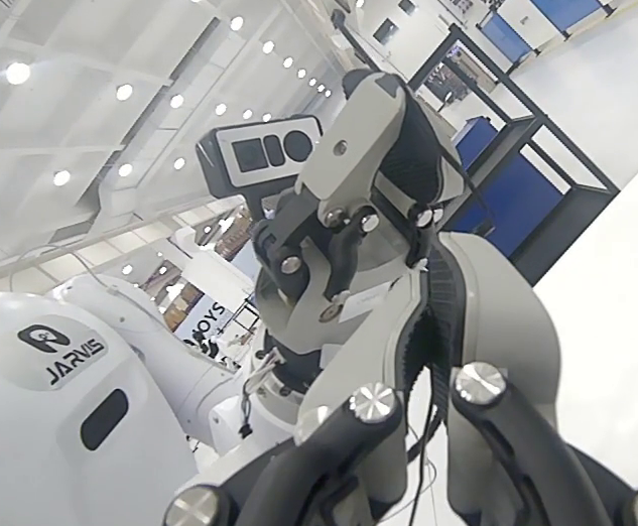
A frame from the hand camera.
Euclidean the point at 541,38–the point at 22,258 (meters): 6.2
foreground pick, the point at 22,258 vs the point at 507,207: point at 507,207
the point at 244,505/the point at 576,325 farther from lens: point at 576,325
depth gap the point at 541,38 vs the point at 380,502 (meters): 4.8
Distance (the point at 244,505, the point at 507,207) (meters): 1.7
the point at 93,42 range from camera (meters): 4.8
